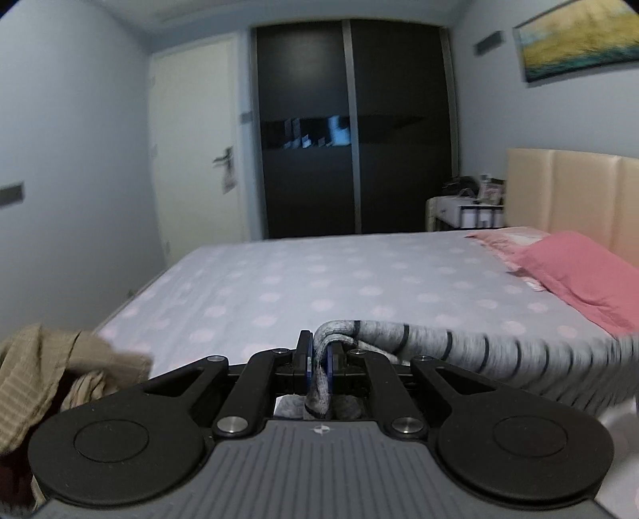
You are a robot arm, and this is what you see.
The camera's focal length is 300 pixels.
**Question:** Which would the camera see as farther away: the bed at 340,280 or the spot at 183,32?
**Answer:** spot at 183,32

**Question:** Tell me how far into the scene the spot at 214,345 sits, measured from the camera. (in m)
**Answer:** 0.699

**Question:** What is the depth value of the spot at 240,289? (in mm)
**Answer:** 1013

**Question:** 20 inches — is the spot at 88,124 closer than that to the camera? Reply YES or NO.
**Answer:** NO.

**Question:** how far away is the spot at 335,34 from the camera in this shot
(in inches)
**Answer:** 75.1

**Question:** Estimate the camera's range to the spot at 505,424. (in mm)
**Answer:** 53

